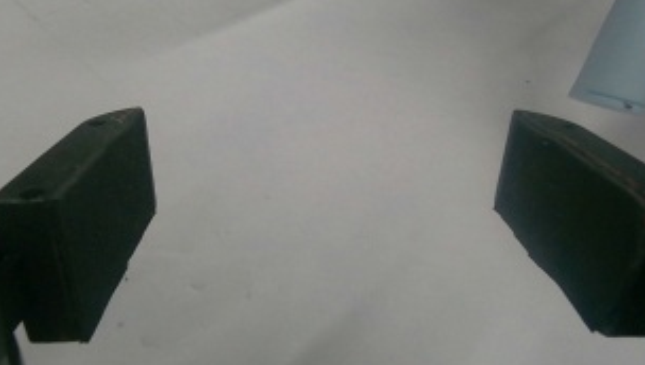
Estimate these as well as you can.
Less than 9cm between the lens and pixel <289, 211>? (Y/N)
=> N
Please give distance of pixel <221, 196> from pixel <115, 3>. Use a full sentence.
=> The straight-line distance between pixel <221, 196> and pixel <115, 3> is 14.9cm.
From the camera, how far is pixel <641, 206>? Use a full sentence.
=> Pixel <641, 206> lies at roughly 6.8cm from the camera.
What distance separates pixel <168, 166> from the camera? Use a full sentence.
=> Pixel <168, 166> has a depth from the camera of 19.3cm.
